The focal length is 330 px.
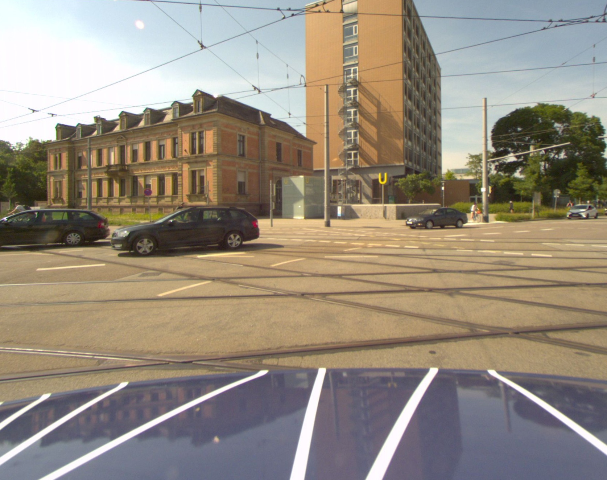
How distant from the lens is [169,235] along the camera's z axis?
10402mm

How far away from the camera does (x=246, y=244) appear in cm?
1174

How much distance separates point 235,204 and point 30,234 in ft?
79.4

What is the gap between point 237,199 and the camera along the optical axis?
120ft

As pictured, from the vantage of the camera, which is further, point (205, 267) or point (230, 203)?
point (230, 203)

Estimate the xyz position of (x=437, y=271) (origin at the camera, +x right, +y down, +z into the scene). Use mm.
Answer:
(3246, 732, 7878)

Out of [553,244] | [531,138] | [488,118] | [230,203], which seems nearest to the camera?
[553,244]

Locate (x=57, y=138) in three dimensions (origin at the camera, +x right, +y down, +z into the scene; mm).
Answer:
(-36725, -15391, 50332)

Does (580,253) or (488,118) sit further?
(488,118)

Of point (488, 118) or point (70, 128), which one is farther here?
point (70, 128)

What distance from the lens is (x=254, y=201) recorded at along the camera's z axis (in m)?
38.8

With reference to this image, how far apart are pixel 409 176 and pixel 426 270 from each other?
149 feet

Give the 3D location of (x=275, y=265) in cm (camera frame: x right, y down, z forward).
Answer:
(-73, 66, 913)

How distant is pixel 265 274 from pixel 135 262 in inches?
178

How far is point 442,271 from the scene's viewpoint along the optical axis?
25.9 ft

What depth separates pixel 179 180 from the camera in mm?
38599

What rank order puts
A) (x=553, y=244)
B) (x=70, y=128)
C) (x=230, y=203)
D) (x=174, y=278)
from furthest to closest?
(x=70, y=128), (x=230, y=203), (x=553, y=244), (x=174, y=278)

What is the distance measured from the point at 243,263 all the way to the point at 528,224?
2516 cm

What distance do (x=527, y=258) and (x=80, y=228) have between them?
15.2 m

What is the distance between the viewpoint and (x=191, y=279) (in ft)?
25.1

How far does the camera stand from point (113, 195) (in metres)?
45.7

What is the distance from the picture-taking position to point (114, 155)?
4431 cm

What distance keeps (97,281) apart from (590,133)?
67.9 meters
